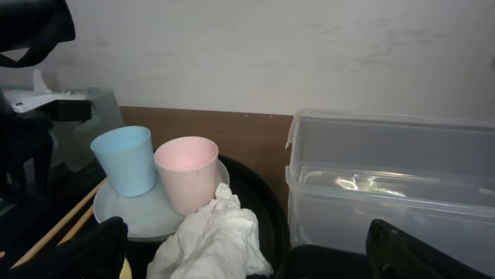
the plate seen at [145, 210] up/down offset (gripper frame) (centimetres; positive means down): 16
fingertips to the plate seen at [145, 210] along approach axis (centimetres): 20
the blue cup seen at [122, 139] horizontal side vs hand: left
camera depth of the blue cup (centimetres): 36
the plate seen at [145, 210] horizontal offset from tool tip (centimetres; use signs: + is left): 14
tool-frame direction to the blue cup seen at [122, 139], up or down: down
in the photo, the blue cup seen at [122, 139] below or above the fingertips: above
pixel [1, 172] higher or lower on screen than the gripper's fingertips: higher
